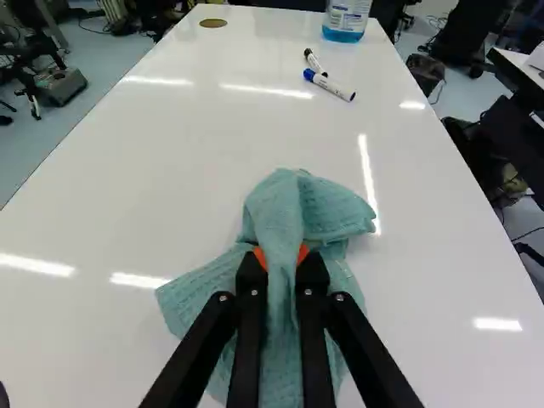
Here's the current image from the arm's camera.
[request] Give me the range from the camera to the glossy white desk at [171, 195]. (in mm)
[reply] It's 241 mm away.
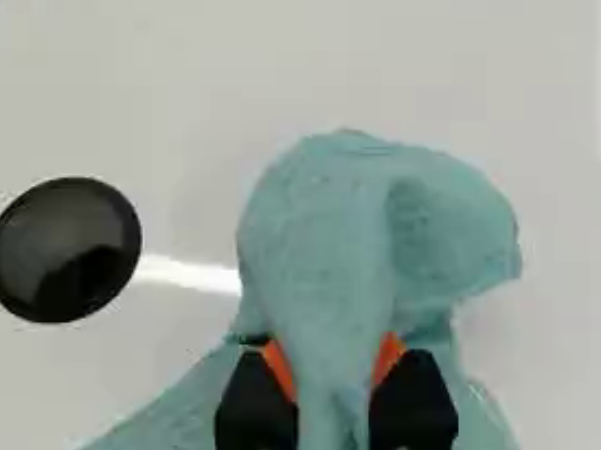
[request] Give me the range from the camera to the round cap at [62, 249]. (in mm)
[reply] It's 313 mm away.
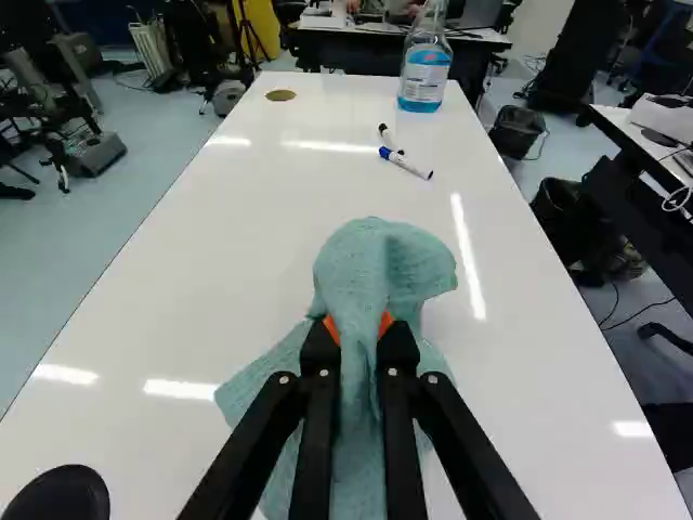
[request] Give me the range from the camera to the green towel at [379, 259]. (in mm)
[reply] It's 164 mm away.
